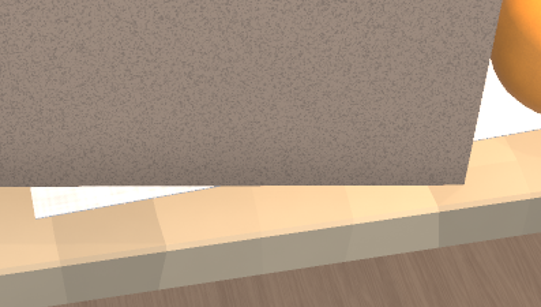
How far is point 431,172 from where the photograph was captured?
0.507 metres

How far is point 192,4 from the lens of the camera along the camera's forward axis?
0.437 metres

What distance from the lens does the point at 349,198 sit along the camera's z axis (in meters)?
0.506

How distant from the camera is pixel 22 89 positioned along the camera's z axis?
0.464m

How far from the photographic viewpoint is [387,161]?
50.2cm

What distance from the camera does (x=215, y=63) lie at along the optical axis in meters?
0.458

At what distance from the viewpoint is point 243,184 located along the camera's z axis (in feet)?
1.668
